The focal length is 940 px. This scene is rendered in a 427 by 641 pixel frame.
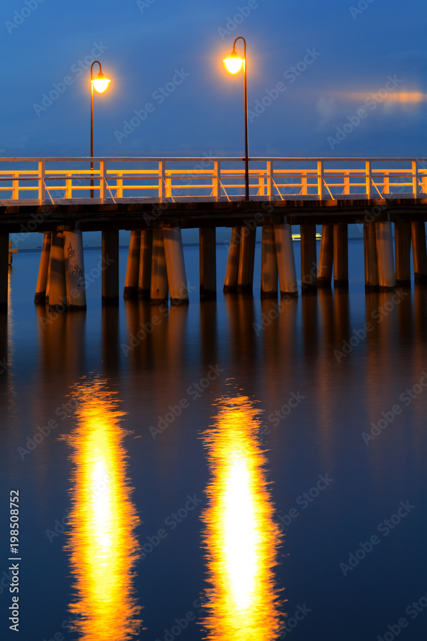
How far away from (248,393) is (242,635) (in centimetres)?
781

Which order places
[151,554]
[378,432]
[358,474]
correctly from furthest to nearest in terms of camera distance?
[378,432] → [358,474] → [151,554]

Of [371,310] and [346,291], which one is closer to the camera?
[371,310]

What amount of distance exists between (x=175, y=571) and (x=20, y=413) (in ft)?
19.9

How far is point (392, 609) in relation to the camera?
5809mm

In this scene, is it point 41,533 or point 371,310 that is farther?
point 371,310

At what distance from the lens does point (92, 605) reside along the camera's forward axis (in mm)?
5926

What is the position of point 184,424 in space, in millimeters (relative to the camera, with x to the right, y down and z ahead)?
(-347, 1227, 11133)

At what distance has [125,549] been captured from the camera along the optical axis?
22.5 feet

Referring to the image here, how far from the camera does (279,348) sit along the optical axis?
60.1ft

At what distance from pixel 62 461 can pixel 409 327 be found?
13.6 m

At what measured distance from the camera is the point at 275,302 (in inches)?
1163

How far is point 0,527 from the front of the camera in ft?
24.1

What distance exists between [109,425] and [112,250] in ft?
60.9

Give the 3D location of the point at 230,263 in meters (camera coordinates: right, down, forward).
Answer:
(0.61, -2.09, 34.47)

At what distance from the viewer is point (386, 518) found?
7438 millimetres

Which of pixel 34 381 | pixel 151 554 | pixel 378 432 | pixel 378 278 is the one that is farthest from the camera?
pixel 378 278

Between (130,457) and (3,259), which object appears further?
(3,259)

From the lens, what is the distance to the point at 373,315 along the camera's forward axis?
2486 centimetres

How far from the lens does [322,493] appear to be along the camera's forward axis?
26.5 feet

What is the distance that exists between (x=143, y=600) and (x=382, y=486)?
301 centimetres

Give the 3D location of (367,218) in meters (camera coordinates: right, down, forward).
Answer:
(5.06, -3.35, 30.97)

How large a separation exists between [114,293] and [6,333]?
300 inches
